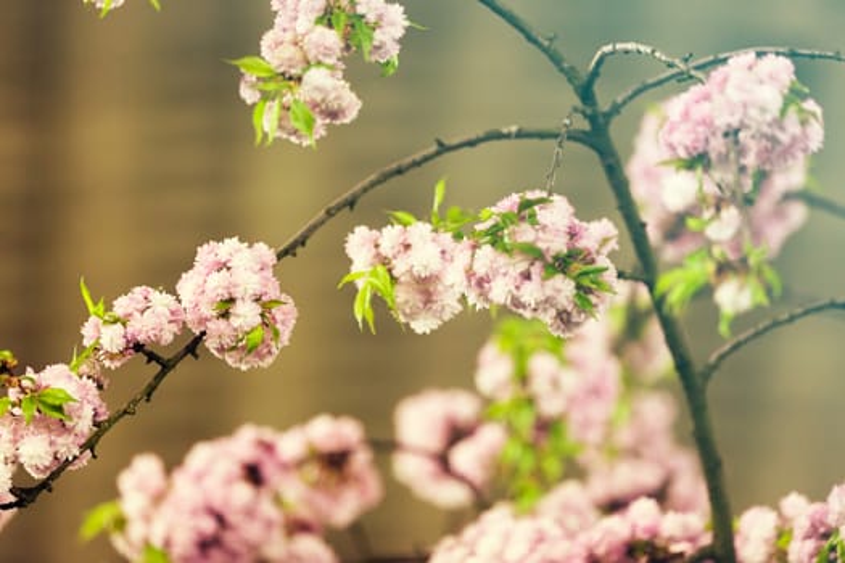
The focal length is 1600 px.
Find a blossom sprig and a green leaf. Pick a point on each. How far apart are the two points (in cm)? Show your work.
Blossom sprig: pixel (728, 179), depth ≈ 94.1 cm
Green leaf: pixel (255, 66), depth ≈ 85.1 cm
Difference in the image plane ≈ 27.5 cm
Depth difference = 94.1 - 85.1 = 9.0 cm
Total distance = sqrt(difference in the image plane^2 + depth difference^2) = sqrt(27.5^2 + 9.0^2) = 28.9 cm
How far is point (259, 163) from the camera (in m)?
1.065
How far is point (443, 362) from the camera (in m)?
1.082
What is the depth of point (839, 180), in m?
1.072
